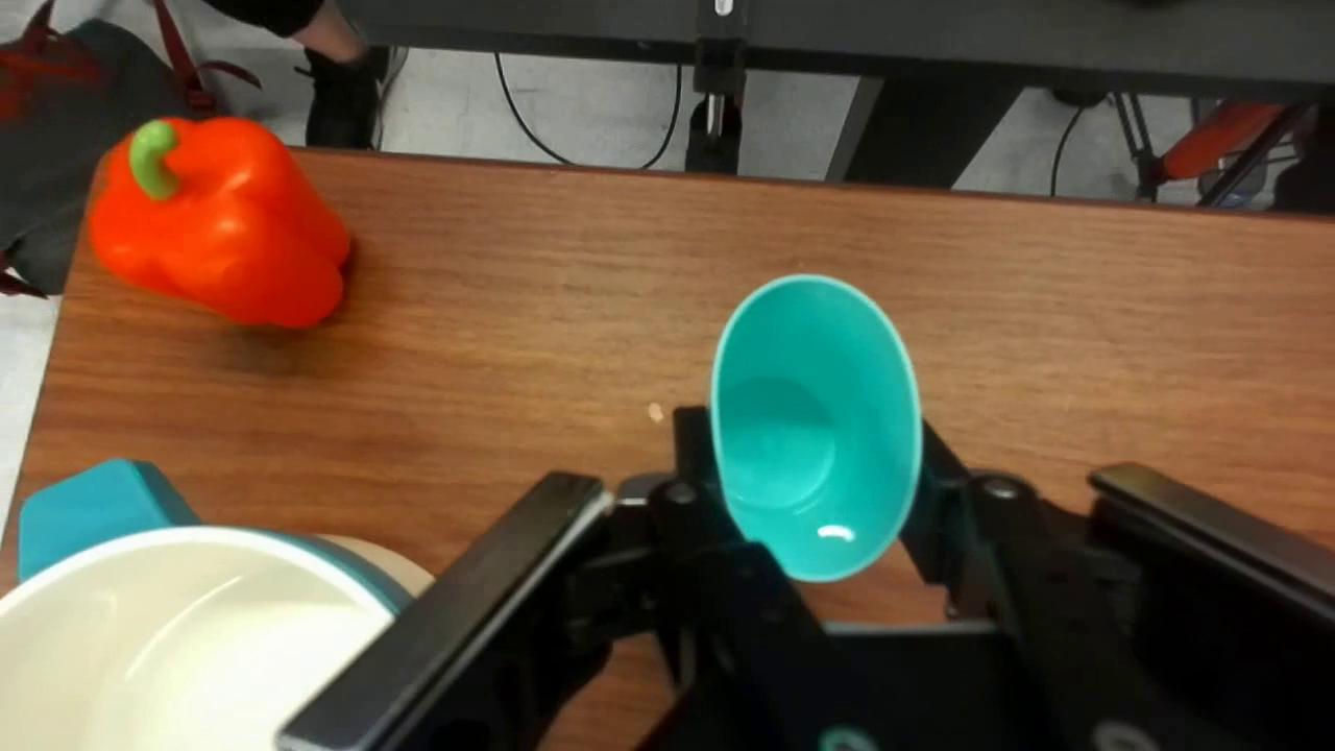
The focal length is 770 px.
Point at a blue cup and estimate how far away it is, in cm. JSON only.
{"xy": [814, 394], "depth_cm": 18.3}
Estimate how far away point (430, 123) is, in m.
1.071
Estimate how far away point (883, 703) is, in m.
0.076
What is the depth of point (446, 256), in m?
0.235
